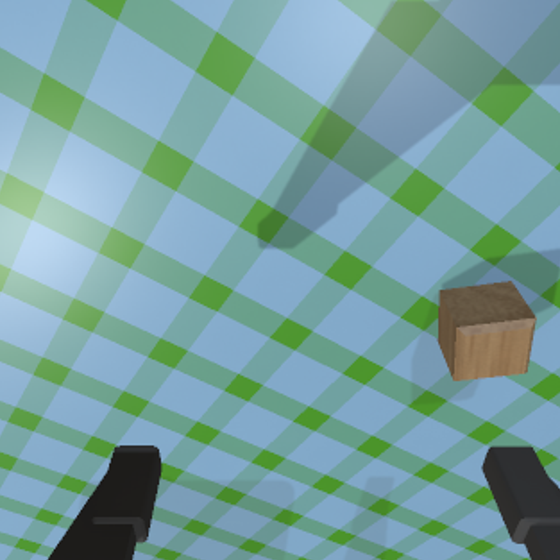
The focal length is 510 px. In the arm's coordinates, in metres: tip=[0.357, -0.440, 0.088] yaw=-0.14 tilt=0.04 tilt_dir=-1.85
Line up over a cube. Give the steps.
Cube: pixel (485, 331)
Spot straight below the gripper: (308, 314)
Offset right in the image ≈ 0.037 m
Offset up in the image ≈ 0.008 m (measured in the arm's xy plane; from this camera angle, the point appears below the landing spot)
Image right, in the arm's axes = (cos(yaw), sin(yaw)) = (cos(-0.14), sin(-0.14)) = (0.990, -0.140)
Image up, in the arm's axes = (-sin(yaw), cos(yaw)) = (0.140, 0.990)
Move = offset right * image right + offset up * image up = 0.037 * (0.990, -0.140) + 0.008 * (0.140, 0.990) = (0.038, 0.003) m
New position = tip + move = (0.357, -0.440) + (0.038, 0.003) = (0.395, -0.437) m
Length of the move = sqrt(0.038^2 + 0.003^2) = 0.038 m
Already lined up (within 0.02 m)? 0.038 >= 0.02, so no
